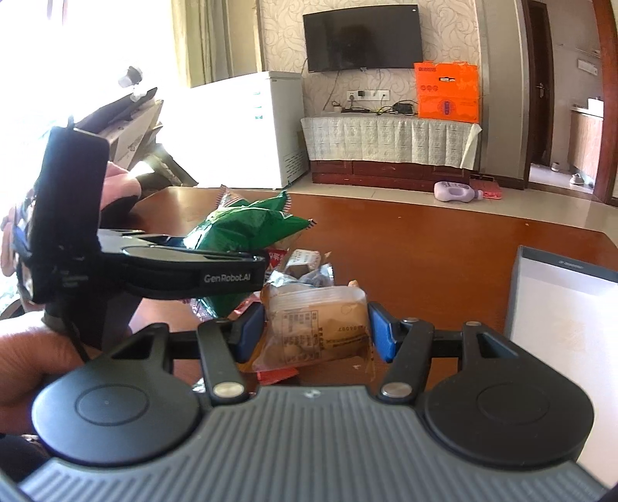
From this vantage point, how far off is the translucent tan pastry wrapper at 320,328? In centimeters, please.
11.7 cm, roughly.
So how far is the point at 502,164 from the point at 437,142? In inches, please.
My estimate is 27.8 in.
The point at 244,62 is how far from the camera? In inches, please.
90.8 in or so.
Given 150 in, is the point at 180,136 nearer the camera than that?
yes
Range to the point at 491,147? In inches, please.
Approximately 71.5 in.
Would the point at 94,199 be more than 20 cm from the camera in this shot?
no
